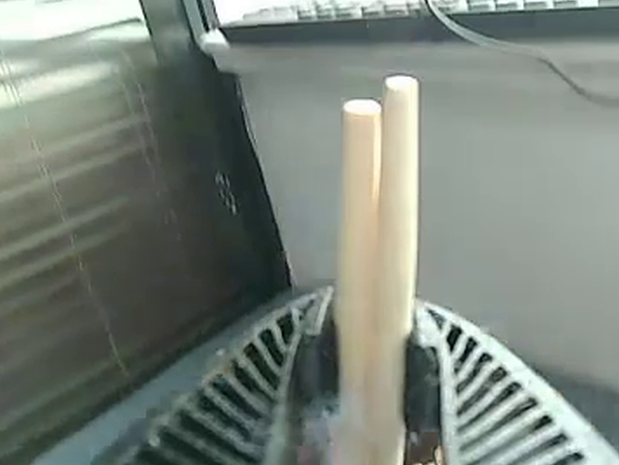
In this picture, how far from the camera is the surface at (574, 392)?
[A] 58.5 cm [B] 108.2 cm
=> [A] 58.5 cm
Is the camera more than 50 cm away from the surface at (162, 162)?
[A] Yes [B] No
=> [A] Yes
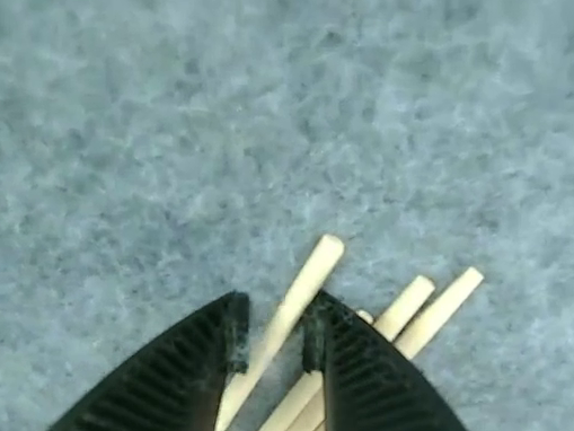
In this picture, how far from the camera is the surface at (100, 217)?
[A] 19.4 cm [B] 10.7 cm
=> [B] 10.7 cm
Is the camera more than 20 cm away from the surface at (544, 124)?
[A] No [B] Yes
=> [A] No
